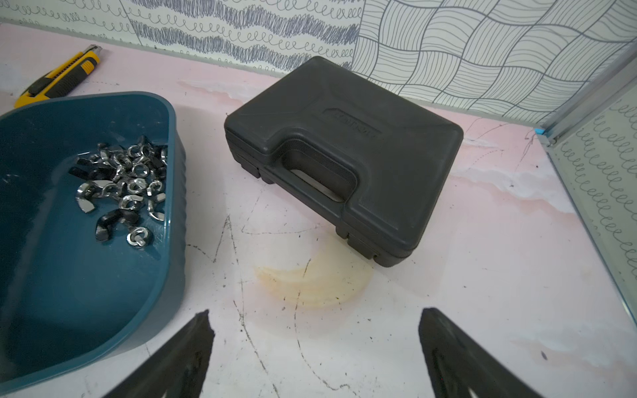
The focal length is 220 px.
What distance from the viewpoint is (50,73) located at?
322mm

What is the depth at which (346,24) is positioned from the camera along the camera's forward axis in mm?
351

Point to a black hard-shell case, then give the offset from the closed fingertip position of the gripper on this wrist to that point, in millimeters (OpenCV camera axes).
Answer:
[344, 148], offset (30, -96, 138)

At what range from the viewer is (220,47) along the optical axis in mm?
414

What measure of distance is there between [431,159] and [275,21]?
325 mm

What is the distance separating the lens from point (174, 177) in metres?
0.202

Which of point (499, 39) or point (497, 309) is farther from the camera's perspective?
point (499, 39)

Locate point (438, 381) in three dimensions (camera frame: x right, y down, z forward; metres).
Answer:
(0.046, 0.065, 0.083)

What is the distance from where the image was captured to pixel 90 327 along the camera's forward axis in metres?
0.189

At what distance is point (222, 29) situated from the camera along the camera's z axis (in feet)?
1.276

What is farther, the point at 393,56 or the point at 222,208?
the point at 393,56

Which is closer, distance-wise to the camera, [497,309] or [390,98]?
[497,309]

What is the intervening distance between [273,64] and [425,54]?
0.865ft

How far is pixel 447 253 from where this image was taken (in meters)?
0.254

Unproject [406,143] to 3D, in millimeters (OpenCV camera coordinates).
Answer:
(101, -52, 246)

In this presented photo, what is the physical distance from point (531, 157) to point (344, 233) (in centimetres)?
34.3

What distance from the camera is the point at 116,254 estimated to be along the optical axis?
0.221 m

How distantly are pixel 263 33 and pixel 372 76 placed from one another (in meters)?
0.202
